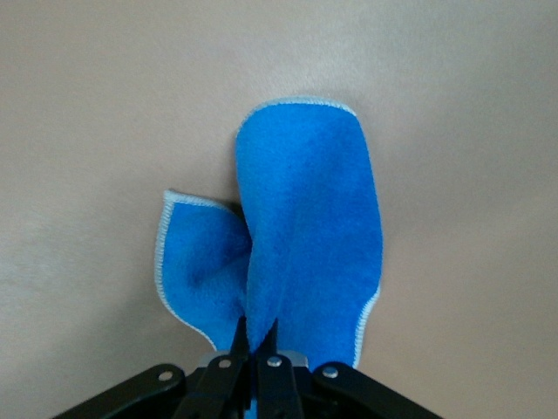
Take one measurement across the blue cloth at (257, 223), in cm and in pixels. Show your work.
Actual size ≈ 13.5 cm
Endpoints: (164, 207), (381, 244)
Size in pixels = √((381 − 164)² + (244 − 207)²) = 220 px
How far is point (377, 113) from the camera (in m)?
0.211
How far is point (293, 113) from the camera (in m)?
0.194
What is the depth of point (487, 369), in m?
0.250
